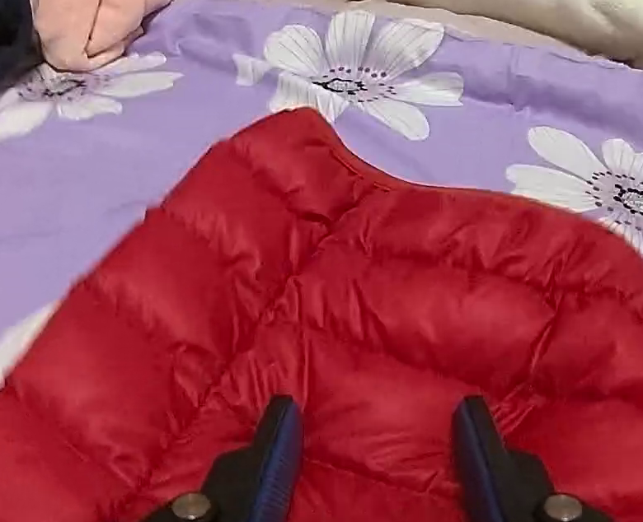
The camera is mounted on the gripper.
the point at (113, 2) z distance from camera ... 513 millimeters
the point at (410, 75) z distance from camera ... 489 millimeters
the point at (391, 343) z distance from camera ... 123 millimeters
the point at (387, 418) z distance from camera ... 111 millimeters
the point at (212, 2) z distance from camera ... 544 millimeters
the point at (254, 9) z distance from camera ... 530 millimeters
